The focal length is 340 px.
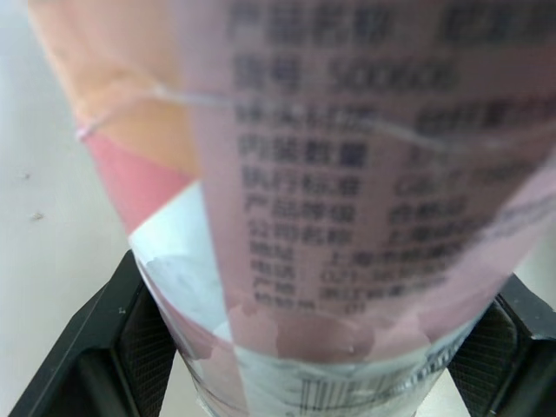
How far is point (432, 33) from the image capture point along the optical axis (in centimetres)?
3.7

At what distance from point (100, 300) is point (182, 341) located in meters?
0.018

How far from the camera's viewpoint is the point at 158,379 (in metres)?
0.070

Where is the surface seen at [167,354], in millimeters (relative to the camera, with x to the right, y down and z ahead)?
(-24, 33, 73)

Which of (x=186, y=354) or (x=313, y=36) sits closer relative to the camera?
(x=313, y=36)

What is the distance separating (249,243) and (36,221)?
0.363ft

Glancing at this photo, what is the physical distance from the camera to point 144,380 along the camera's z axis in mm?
65

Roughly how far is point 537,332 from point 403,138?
4.5cm

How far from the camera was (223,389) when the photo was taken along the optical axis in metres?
0.063

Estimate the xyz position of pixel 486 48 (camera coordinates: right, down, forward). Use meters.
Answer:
(0.024, -0.018, 0.038)

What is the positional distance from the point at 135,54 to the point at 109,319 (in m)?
0.046

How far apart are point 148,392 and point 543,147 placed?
0.080 meters

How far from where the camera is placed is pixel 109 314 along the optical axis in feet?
0.201

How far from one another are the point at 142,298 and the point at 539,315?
7.3cm

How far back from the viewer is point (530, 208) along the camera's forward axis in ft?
0.167

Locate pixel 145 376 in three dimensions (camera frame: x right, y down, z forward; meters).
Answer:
(-0.026, 0.034, 0.066)

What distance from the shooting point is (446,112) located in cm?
4.0

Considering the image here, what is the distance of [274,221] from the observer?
0.150ft

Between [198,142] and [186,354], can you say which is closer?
[198,142]

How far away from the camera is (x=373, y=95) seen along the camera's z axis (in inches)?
1.54

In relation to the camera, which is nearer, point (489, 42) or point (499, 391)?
point (489, 42)
